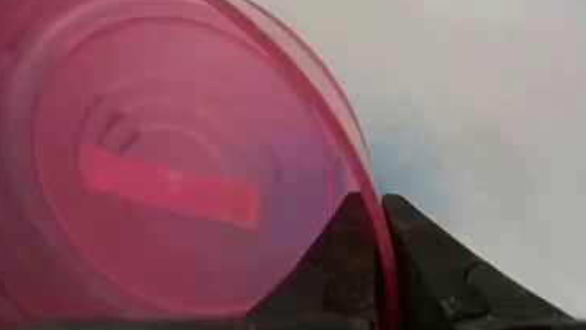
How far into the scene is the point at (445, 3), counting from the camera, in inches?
About 11in.
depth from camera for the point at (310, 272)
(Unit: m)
The depth is 0.07m.
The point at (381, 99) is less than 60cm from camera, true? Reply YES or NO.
YES.
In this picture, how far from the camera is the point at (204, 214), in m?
Depth: 0.14m.
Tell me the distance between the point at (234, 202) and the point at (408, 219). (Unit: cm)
It comes to 6cm.
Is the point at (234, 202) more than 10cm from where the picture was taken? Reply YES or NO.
YES.
